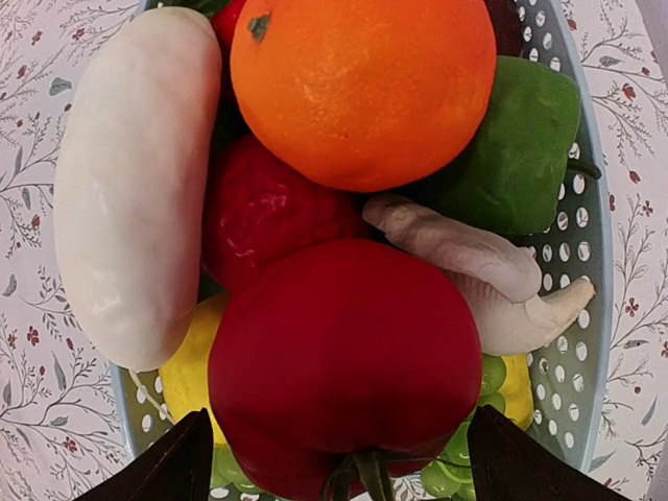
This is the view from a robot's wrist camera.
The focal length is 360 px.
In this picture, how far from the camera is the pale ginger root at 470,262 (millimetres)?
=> 89 millimetres
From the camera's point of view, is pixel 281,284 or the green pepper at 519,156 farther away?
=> the green pepper at 519,156
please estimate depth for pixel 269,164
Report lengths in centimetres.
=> 11.6 centimetres
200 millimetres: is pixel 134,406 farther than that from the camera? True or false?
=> false
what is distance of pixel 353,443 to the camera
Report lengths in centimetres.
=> 6.7 centimetres
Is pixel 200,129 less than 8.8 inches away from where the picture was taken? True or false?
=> true
